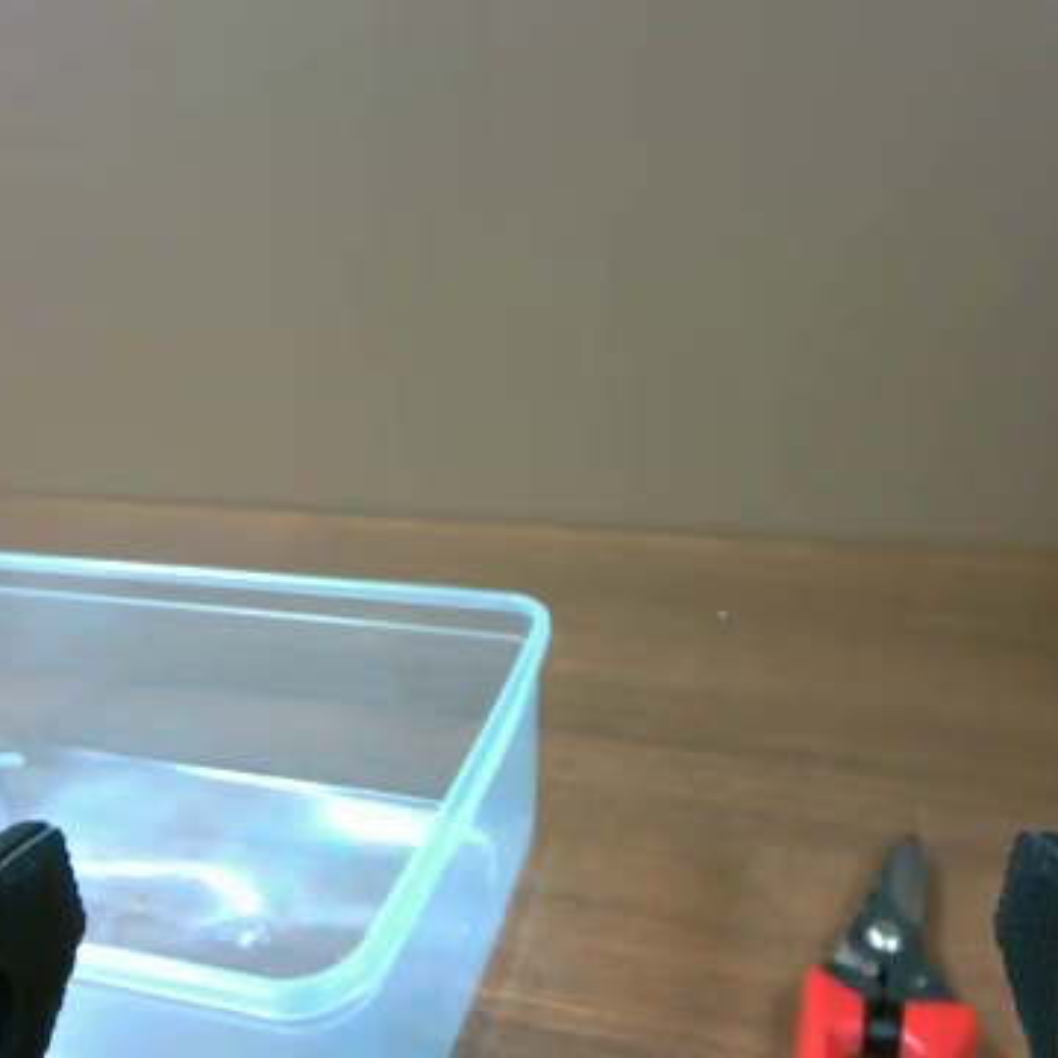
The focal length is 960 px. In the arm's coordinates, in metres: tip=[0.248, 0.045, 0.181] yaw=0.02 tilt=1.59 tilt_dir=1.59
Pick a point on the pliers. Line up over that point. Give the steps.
Pliers: pixel (883, 1012)
Going straight down, the gripper lands: below the image
Offset right in the image ~ 0.092 m
Offset up in the image ~ 0.130 m
Image right, in the arm's axes = (cos(yaw), sin(yaw)) = (cos(0.02), sin(0.02)) = (1.000, 0.020)
Image up, in the arm's axes = (-sin(yaw), cos(yaw)) = (-0.020, 1.000)
Move = offset right * image right + offset up * image up = 0.092 * (1.000, 0.020) + 0.130 * (-0.020, 1.000) = (0.089, 0.132) m
Goal = tip + move = (0.248, 0.045) + (0.089, 0.132) = (0.337, 0.177) m
Length of the move = sqrt(0.089**2 + 0.132**2) = 0.159 m
Lined up before moving (within 0.02 m)? 0.159 >= 0.02, so no
